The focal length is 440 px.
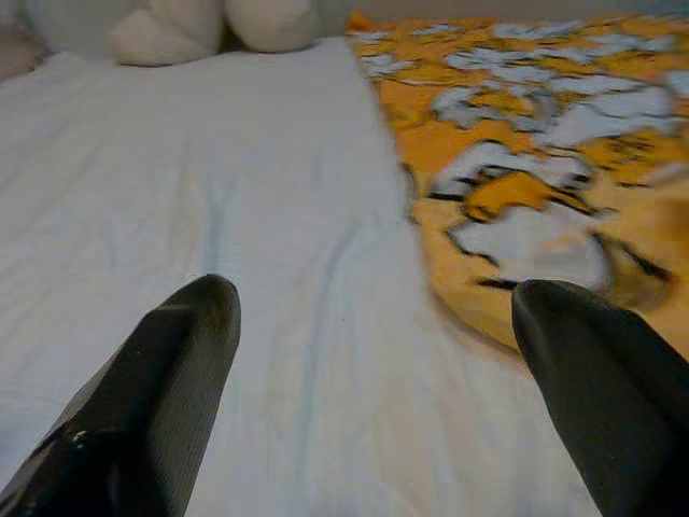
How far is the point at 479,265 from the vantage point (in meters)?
0.294

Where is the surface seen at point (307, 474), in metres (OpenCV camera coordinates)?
(-0.017, 0.107, 0.215)

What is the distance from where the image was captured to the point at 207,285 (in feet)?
0.307

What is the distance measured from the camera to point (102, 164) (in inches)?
21.43

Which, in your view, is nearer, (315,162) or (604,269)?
(604,269)

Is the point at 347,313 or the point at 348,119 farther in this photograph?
the point at 348,119

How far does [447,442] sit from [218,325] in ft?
0.578

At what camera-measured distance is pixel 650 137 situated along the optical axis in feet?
1.518

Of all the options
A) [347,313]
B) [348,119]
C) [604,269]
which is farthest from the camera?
[348,119]

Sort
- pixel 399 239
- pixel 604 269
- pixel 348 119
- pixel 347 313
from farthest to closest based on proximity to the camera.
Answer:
1. pixel 348 119
2. pixel 399 239
3. pixel 347 313
4. pixel 604 269

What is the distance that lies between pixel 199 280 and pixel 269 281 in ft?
0.767

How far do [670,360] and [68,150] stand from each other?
0.695m

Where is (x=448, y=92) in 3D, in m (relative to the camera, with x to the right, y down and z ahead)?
(0.158, -0.244, 0.652)

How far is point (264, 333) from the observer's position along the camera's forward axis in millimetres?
287

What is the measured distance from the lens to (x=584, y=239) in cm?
25.5

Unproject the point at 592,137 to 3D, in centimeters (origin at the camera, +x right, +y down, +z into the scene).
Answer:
(27.4, -12.9, 47.6)

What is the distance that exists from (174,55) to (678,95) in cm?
94.6

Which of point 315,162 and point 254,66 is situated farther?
point 254,66

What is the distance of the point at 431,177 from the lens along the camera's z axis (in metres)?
0.428

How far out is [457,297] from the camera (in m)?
0.272

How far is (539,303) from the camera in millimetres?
93

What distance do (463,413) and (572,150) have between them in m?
0.340

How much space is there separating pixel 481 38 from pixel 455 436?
0.970m
